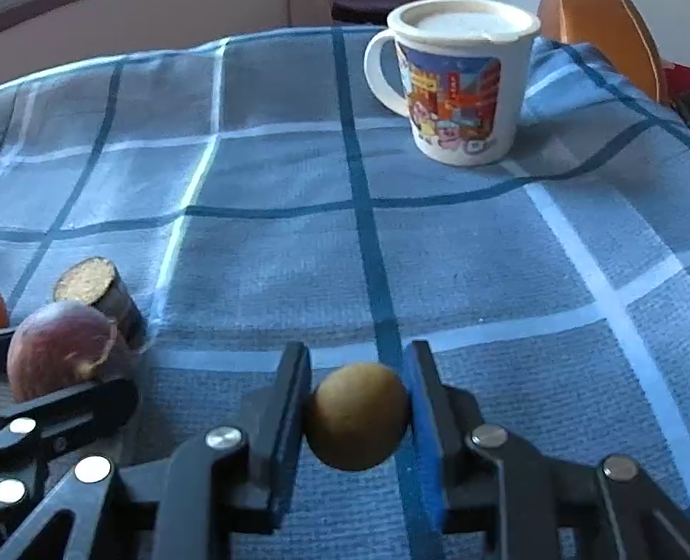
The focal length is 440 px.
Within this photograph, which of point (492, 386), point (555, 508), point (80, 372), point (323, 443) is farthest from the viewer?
point (492, 386)

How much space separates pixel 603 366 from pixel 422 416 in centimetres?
11.3

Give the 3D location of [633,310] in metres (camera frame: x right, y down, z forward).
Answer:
(0.128, 0.016, 0.165)

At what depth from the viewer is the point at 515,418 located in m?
0.149

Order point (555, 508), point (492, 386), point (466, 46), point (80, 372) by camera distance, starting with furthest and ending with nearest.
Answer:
point (466, 46)
point (492, 386)
point (80, 372)
point (555, 508)

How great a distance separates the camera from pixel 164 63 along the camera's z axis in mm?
336

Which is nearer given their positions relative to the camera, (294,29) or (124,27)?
(294,29)

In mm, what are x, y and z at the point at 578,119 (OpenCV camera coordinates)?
(162, -108, 257)

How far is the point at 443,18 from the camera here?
251 millimetres

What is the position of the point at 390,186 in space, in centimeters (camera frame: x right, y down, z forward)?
(2.8, -5.7, 26.3)

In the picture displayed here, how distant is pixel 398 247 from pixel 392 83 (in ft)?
0.536

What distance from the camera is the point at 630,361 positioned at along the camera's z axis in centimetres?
15.5

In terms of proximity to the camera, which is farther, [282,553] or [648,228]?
[648,228]

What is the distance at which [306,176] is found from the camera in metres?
0.275

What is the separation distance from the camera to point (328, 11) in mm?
2061

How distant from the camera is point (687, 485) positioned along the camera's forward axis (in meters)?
0.112

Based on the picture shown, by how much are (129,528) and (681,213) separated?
0.246m

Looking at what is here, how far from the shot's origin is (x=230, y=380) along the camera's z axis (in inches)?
6.53

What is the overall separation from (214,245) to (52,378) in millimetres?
120

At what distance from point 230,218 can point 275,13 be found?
7.340ft

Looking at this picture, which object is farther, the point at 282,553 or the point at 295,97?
the point at 295,97

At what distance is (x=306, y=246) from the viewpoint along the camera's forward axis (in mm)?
225

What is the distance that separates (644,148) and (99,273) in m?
0.298
